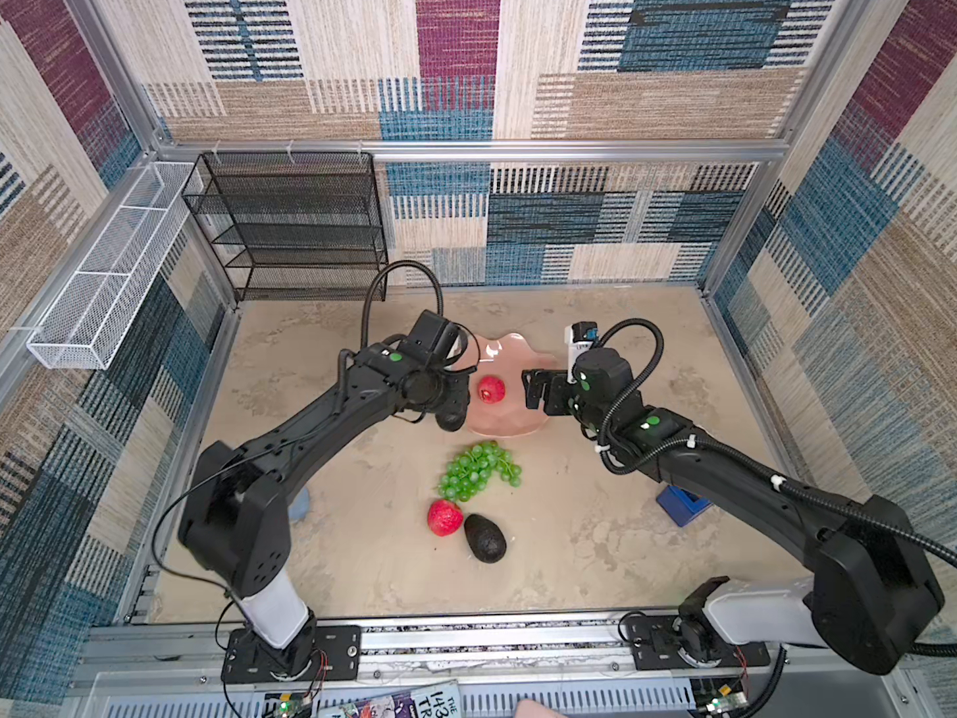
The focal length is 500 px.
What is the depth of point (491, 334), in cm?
114.2
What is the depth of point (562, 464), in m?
0.939
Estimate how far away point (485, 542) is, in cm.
79.4
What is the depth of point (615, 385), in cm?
62.8
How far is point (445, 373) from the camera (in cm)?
74.0
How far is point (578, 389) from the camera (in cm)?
73.6
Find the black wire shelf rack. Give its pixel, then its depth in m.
(280, 232), 1.141 m
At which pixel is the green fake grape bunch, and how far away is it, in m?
(470, 470), 0.890 m
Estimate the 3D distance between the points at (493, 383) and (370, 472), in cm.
29.2
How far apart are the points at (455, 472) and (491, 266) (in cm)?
54.1
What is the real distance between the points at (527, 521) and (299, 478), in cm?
50.8
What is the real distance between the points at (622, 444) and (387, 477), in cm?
47.4
